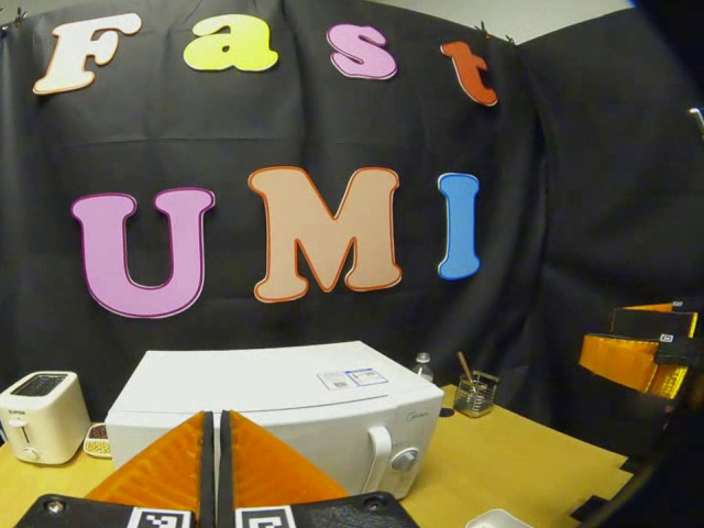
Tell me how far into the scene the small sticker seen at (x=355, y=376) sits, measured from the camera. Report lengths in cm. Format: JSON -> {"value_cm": 46.0}
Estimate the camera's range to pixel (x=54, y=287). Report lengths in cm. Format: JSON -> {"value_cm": 53.1}
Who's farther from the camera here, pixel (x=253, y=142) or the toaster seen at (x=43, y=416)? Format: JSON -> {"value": "pixel (x=253, y=142)"}
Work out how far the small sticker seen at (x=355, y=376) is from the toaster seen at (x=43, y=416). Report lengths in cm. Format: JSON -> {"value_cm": 49.7}
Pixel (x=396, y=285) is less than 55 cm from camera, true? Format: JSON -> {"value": false}
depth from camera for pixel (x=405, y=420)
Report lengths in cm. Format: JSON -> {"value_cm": 38.3}
